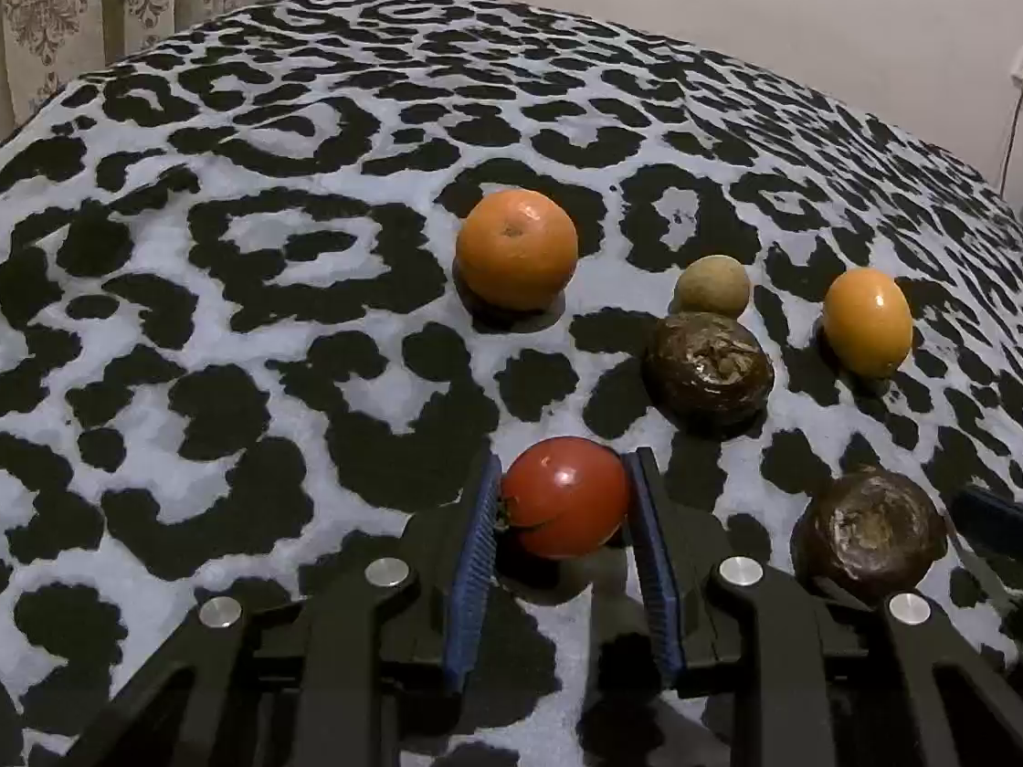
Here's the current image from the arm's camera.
Input: Which is the smaller physical object here, the red tomato at 566,491 or the smooth orange fruit at 515,240?
Output: red tomato
Input: Relative position in the image: is the smooth orange fruit at 515,240 right or left of the small tan fruit at 713,285?
Output: left
Input: What depth direction, closer to the camera or farther from it, takes the red tomato at 566,491 to the small tan fruit at 713,285?
Output: farther
Input: With respect to the picture, does the red tomato at 566,491 head down or up to reach the small tan fruit at 713,285?
Output: up
Input: Measured from the camera, is the smooth orange fruit at 515,240 closer or farther than the red tomato at 566,491?
Output: farther
Input: The smooth orange fruit at 515,240 stays where it is. Does the red tomato at 566,491 need to move up or down in the image to get there?
Output: up
